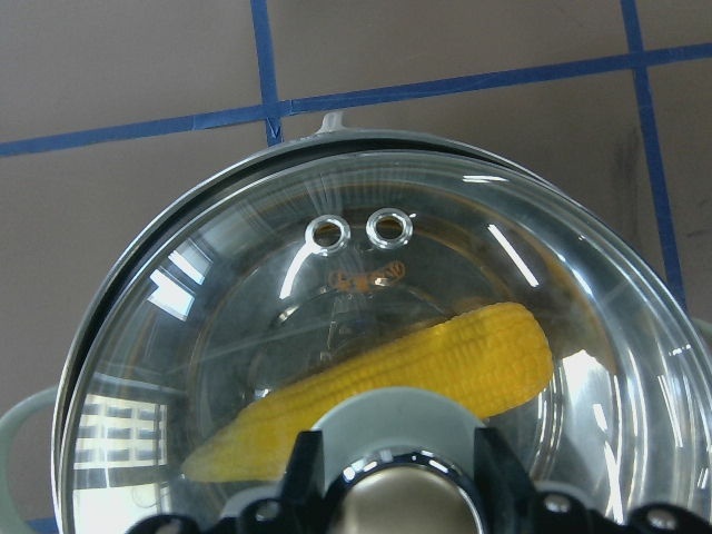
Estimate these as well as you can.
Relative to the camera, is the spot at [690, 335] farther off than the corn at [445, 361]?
No.
